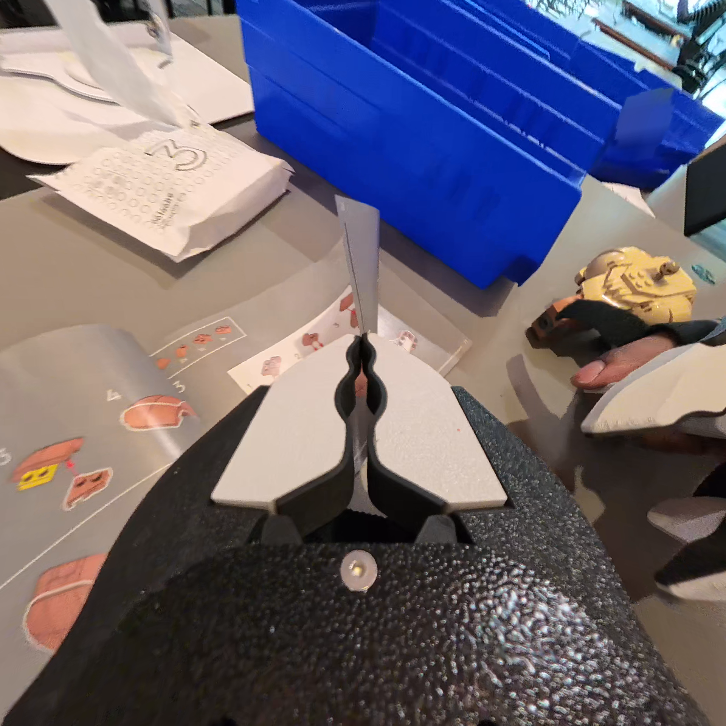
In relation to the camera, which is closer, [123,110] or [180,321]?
[180,321]

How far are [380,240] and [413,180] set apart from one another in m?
0.052

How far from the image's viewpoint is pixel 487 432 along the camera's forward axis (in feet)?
0.260

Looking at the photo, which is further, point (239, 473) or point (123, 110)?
point (123, 110)

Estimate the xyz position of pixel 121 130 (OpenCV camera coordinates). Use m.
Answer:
(-0.191, -0.184, 0.241)

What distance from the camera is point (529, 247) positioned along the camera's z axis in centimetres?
21.9

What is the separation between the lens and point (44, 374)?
117 millimetres

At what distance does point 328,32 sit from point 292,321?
187 millimetres

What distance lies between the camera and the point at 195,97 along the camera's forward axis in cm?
28.8

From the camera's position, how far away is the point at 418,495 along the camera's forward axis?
64 mm

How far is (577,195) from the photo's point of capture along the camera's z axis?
179 millimetres

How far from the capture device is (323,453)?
0.073 m

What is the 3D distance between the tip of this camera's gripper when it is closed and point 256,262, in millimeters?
125

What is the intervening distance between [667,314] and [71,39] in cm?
44.4

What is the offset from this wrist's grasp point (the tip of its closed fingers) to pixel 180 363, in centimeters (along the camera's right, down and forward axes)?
(-9.9, 1.1, 2.3)

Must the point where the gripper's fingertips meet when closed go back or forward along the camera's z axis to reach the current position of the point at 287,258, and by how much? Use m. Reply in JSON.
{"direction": "forward", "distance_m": 0.087}

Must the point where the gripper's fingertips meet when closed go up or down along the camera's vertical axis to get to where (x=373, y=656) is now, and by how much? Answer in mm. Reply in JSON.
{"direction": "down", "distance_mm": 50}

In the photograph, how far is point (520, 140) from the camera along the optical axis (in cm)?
33.8

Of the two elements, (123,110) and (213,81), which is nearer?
(123,110)

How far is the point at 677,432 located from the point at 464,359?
123 millimetres

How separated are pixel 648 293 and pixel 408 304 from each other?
0.167 meters

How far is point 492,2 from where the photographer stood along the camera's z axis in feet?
1.713

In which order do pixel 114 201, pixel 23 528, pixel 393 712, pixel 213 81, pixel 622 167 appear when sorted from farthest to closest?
pixel 622 167 → pixel 213 81 → pixel 114 201 → pixel 23 528 → pixel 393 712

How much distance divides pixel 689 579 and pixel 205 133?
1.222 ft

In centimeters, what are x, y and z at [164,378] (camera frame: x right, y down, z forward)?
(-9.5, 0.7, 14.6)

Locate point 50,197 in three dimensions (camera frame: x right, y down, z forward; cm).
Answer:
(-20.6, -10.9, 20.1)

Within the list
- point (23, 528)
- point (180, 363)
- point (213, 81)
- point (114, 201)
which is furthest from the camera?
point (213, 81)
